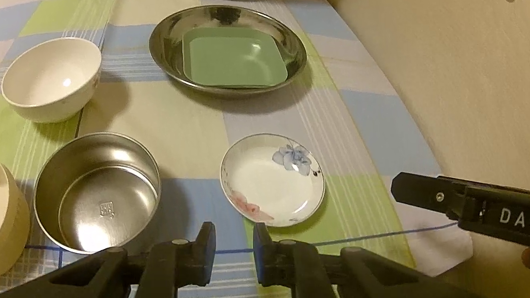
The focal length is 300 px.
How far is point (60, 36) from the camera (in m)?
0.406
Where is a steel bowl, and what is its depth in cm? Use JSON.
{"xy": [98, 193], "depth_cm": 26.5}
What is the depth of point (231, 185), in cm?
28.7
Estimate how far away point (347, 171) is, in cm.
32.5
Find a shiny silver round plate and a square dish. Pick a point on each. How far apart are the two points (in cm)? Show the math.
Shiny silver round plate: at (164, 41), depth ≈ 38.0 cm
Square dish: at (235, 61), depth ≈ 40.6 cm
Offset in the image plane ≈ 10.0 cm
Depth offset = 40.6 − 38.0 = 2.6 cm
Straight-line distance = √(offset in the image plane² + depth offset²) = √(10.0² + 2.6²) = 10.3 cm
